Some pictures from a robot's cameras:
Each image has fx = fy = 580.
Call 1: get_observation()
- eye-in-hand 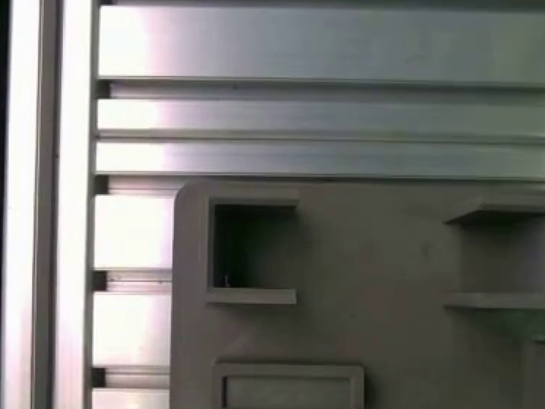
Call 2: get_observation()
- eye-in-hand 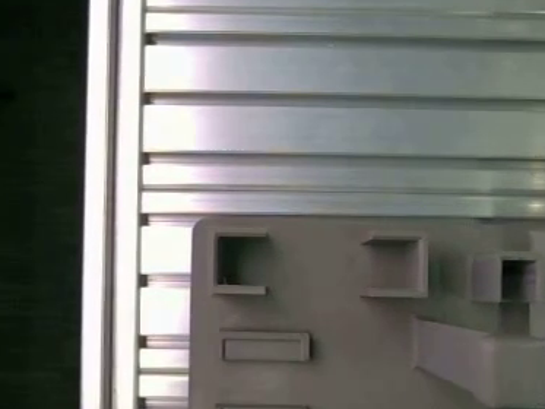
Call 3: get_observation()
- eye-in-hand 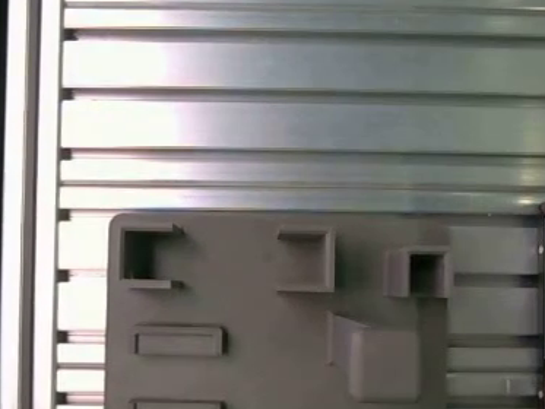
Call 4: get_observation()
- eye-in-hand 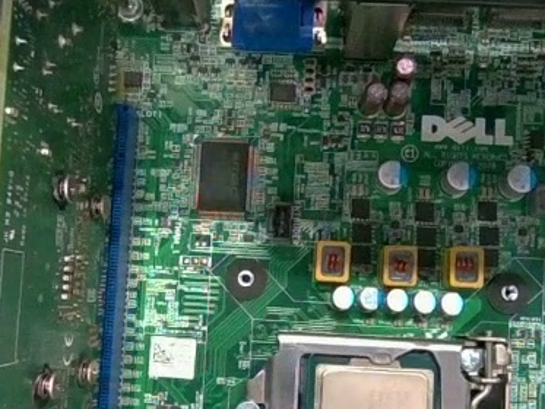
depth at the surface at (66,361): 0.127 metres
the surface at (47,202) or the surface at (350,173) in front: The surface at (47,202)
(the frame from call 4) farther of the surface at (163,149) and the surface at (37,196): The surface at (163,149)
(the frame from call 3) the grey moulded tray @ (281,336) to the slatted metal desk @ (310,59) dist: 0.183 metres
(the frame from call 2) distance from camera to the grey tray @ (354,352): 0.361 metres
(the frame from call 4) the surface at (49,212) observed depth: 0.117 metres
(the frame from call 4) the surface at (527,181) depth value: 0.160 metres
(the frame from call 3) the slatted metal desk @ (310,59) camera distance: 0.394 metres
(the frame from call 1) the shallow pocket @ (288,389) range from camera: 0.216 metres
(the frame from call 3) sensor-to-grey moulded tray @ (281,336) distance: 0.362 metres
